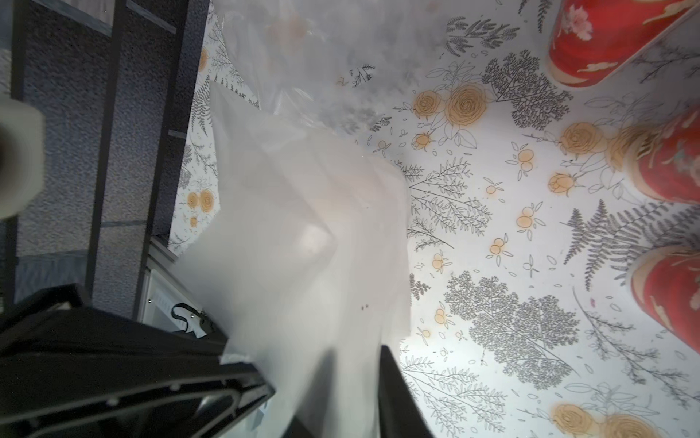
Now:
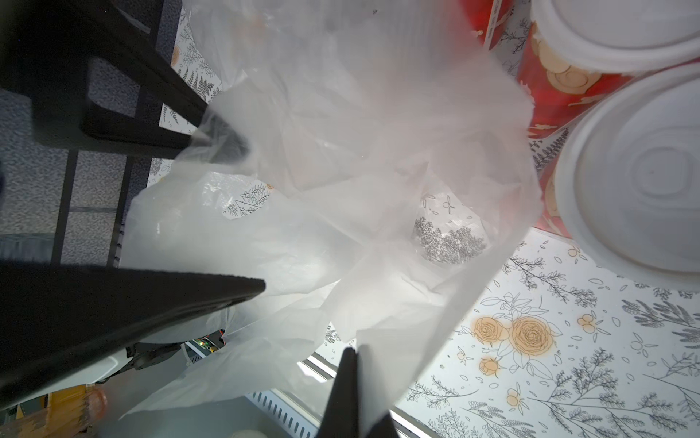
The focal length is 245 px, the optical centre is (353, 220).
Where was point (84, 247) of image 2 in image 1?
[117, 260]
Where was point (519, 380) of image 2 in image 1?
out of view
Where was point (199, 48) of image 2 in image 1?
[230, 56]
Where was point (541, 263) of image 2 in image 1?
[657, 355]
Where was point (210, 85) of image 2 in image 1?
[242, 96]
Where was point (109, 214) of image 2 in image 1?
[140, 227]
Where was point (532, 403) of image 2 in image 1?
out of view
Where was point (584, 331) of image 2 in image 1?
out of view
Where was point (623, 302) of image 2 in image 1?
out of view
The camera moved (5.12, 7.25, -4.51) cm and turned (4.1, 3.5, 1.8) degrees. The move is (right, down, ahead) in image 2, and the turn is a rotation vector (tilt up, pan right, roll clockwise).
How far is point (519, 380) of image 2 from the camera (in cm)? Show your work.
In image 1: out of view, so can't triangulate
Depth by eye: about 27.1 cm
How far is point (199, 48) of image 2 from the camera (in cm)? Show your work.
In image 1: (230, 56)
Lens distortion: small, but non-square pixels can throw off triangulation
Depth by eye: about 44.7 cm
